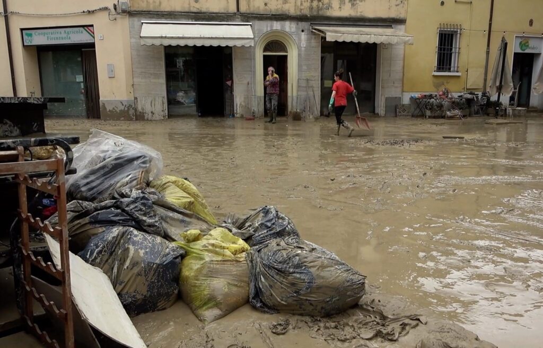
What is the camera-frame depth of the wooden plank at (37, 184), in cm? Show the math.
Edge pixels: (15, 180), (59, 180)
True size across the view ≈ 17.3 cm
Size in pixels = 59 − 15 = 44 px
Focal length ≈ 440 px
Distance from the camera = focal length × true size / size in pixels = 440 × 17.3 / 44 = 173.0 cm
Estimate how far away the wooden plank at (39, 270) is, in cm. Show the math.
Edge pixels: (47, 249), (47, 282)
True size across the view ≈ 13.8 cm
Size in pixels = 282 − 249 = 33 px
Distance from the camera = focal length × true size / size in pixels = 440 × 13.8 / 33 = 184.0 cm
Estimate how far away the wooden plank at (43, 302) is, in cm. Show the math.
Edge pixels: (23, 283), (67, 319)
True size across the view ≈ 24.8 cm
Size in pixels = √((67 − 23)² + (319 − 283)²) = 57 px
Distance from the camera = focal length × true size / size in pixels = 440 × 24.8 / 57 = 191.4 cm
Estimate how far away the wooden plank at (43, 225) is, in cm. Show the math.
Edge pixels: (19, 216), (64, 235)
True size across the view ≈ 20.4 cm
Size in pixels = √((64 − 19)² + (235 − 216)²) = 49 px
Distance from the camera = focal length × true size / size in pixels = 440 × 20.4 / 49 = 183.2 cm
